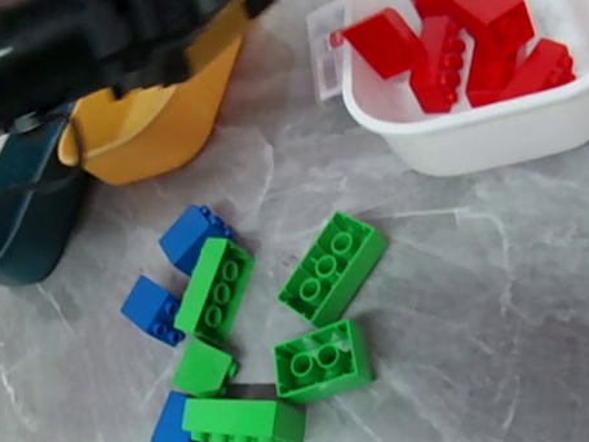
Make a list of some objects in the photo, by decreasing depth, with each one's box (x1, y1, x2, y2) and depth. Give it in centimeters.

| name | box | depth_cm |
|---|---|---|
| blue toy brick | [159, 205, 235, 275] | 36.9 |
| blue toy brick | [121, 275, 185, 346] | 35.4 |
| green toy brick | [174, 238, 254, 345] | 34.8 |
| green toy brick | [173, 337, 239, 398] | 32.3 |
| red toy brick | [409, 17, 466, 114] | 31.7 |
| red toy brick | [341, 8, 422, 79] | 31.0 |
| green toy brick | [279, 212, 388, 327] | 30.9 |
| red toy brick | [466, 44, 524, 107] | 30.7 |
| green toy brick | [274, 321, 373, 403] | 29.2 |
| red toy brick | [499, 39, 575, 101] | 27.5 |

